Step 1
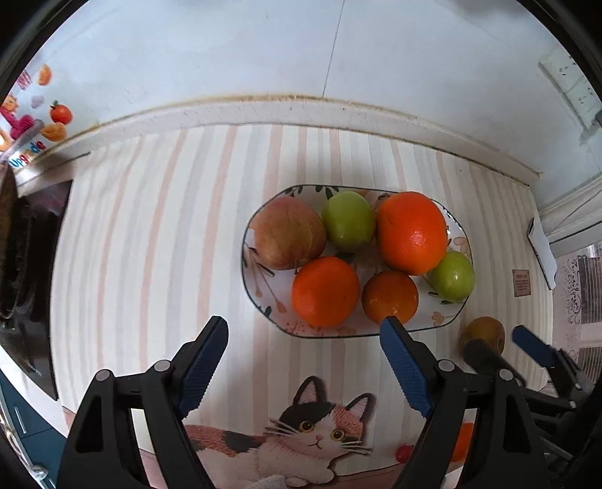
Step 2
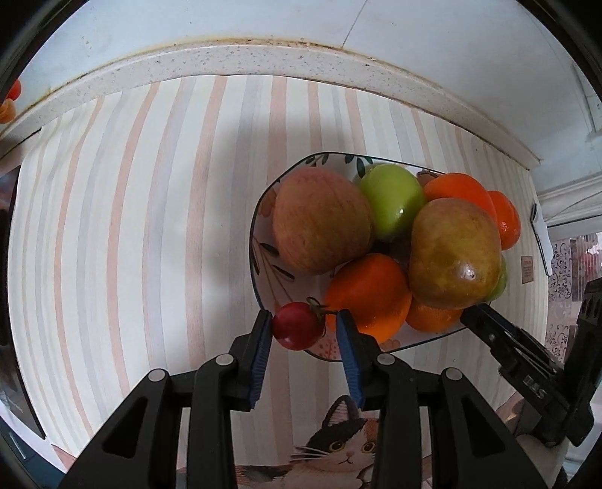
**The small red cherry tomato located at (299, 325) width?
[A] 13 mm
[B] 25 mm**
[B]

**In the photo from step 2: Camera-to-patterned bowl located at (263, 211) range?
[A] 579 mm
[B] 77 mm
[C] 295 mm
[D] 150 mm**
[D]

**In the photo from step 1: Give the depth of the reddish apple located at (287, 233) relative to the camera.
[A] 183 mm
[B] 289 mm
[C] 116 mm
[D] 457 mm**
[A]

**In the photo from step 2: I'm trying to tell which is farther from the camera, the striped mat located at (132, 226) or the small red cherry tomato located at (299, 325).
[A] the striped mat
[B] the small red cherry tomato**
[A]

